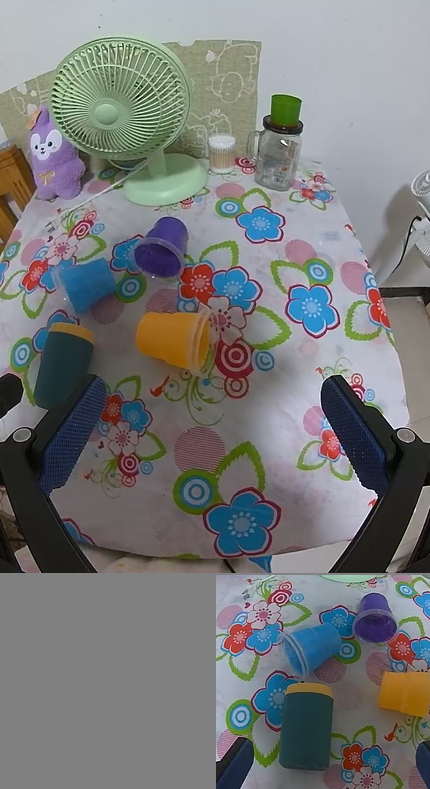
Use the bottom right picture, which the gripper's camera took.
Q1. Give me the range from the camera to pixel (396, 718). Reply in plain English.
A1. Pixel (396, 718) appears at a camera distance of 12.6 inches.

Q2. How far away from the viewer does pixel (325, 610) sit? Reply in plain English.
A2. The distance between the lens and pixel (325, 610) is 16.2 inches.

Q3. Pixel (409, 684) or pixel (233, 650), which one's closer? Reply in plain English.
A3. Of pixel (233, 650) and pixel (409, 684), the camera is closer to pixel (409, 684).

Q4. Work out how far pixel (366, 782) is from the camera's viewpoint. Reply in plain English.
A4. The camera is separated from pixel (366, 782) by 11.0 inches.

